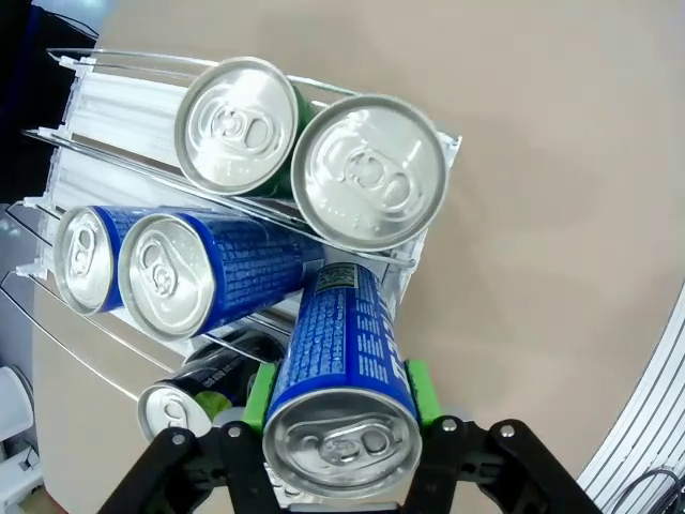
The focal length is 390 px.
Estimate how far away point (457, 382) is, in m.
0.268
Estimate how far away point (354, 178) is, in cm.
12.5
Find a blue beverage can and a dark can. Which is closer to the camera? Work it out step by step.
Blue beverage can: at (333, 331), depth ≈ 13.2 cm
Dark can: at (177, 408), depth ≈ 17.1 cm
Comparison: 13.2 < 17.1
Answer: blue beverage can
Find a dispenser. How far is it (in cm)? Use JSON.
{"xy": [118, 103], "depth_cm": 29.2}
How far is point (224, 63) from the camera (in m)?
0.128
